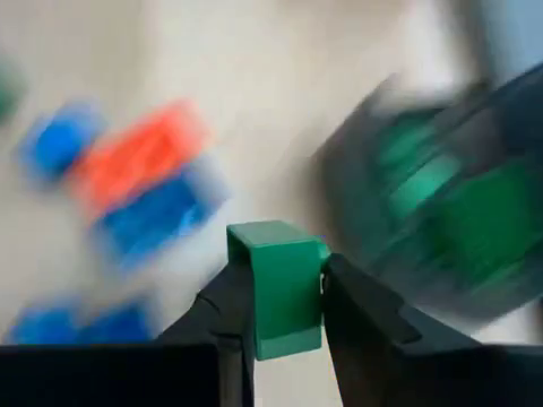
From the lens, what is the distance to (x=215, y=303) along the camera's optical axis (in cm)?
7.1

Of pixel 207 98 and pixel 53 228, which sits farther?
pixel 207 98

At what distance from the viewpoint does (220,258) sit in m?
0.233

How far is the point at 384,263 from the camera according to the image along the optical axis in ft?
0.727

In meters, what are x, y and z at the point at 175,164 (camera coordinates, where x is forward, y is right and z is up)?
(0.214, -0.057, 0.023)

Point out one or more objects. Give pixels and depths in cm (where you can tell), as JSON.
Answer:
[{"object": "bin", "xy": [457, 204]}, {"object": "green block", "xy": [276, 287], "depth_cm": 9.1}]

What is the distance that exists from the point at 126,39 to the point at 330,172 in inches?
6.57

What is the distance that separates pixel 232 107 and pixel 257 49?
0.057 m

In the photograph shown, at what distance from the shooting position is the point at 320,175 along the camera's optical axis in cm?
27.1

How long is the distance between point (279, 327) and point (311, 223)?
176 mm

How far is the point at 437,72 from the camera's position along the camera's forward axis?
0.355 m

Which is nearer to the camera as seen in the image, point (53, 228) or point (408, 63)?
point (53, 228)

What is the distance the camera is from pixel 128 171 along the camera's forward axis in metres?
0.202

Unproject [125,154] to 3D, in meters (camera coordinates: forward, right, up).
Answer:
(0.204, -0.084, 0.028)

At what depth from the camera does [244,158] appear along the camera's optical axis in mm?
257

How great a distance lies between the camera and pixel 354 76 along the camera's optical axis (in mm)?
313

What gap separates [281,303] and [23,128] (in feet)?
0.651

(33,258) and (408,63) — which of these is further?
(408,63)
